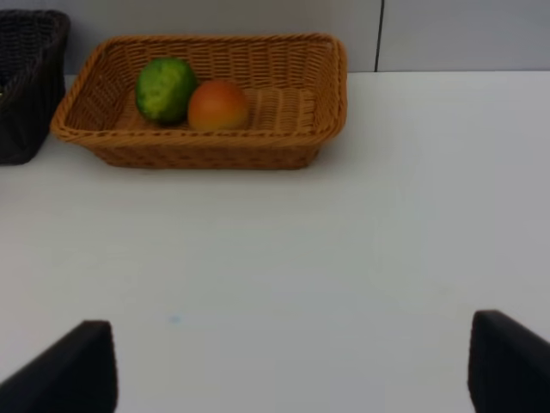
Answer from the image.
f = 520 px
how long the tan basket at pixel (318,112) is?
I make the tan basket at pixel (318,112) about 28.5 cm.
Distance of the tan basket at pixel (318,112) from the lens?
Its depth is about 54.7 cm.
